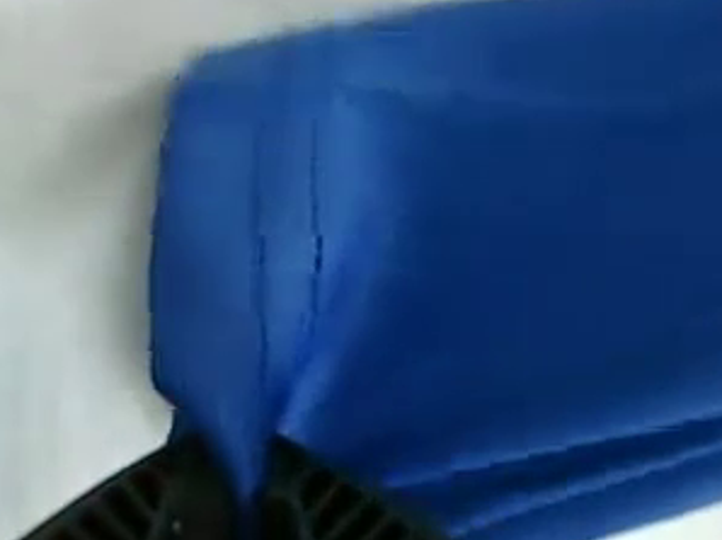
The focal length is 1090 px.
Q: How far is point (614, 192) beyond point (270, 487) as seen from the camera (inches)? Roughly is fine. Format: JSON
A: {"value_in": 2}
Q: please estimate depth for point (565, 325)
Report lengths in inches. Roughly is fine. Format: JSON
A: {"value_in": 7}
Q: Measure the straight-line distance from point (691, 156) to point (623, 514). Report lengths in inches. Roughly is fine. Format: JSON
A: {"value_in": 2}
